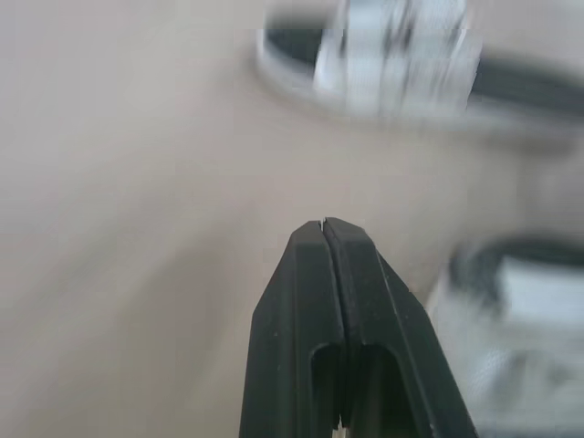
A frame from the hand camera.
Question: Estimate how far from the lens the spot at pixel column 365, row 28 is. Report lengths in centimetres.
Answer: 22.2 cm.

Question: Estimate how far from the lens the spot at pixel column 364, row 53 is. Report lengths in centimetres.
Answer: 22.4 cm.

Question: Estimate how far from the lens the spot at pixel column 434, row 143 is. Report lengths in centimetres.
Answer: 23.9 cm.

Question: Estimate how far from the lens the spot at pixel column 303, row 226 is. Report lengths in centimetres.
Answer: 8.6 cm.

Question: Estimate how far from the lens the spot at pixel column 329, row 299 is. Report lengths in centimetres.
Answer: 6.2 cm.

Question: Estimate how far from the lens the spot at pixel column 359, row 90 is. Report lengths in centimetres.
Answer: 23.7 cm.

